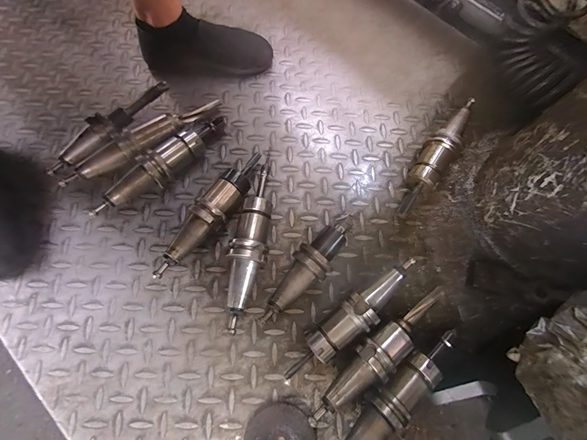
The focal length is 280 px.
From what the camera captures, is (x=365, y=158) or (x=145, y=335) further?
(x=365, y=158)

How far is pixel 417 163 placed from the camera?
0.47m

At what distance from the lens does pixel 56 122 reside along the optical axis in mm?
507

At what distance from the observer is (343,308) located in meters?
0.39

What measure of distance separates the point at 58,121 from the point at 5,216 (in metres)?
0.19

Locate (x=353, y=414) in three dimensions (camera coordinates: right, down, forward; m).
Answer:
(0.085, 0.276, 0.396)

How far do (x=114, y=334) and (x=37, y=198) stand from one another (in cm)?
26.3

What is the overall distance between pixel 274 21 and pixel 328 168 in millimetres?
367

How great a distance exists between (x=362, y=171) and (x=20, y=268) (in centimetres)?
57.0

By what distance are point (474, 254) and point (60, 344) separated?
0.65 meters

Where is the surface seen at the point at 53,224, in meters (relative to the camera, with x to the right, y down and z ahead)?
(-0.385, 0.007, 0.448)

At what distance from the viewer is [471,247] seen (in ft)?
1.54

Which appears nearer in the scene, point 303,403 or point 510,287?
point 303,403

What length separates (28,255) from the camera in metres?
0.43

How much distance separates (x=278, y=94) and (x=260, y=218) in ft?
0.89

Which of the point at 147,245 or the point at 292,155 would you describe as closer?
the point at 147,245

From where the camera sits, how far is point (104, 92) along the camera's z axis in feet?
1.74

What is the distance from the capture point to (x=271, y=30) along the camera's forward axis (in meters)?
0.59

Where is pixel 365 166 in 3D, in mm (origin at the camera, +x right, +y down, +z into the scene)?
(130, -97, 502)

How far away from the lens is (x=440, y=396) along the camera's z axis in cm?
37.1

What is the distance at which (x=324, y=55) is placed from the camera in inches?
22.33
